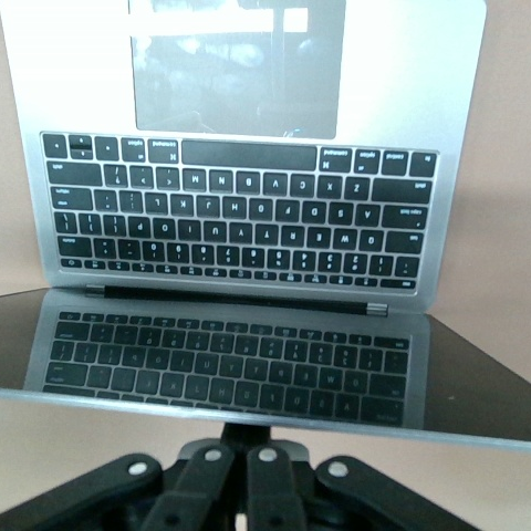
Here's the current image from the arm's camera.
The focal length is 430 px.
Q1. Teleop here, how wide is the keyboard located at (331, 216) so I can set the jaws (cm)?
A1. 10.0 cm or so.

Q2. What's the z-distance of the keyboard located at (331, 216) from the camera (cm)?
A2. Close to 30.4 cm.

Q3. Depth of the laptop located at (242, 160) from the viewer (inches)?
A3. 11.6 in or so.

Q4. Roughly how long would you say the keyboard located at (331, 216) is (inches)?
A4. Best guess, 10.6 in.

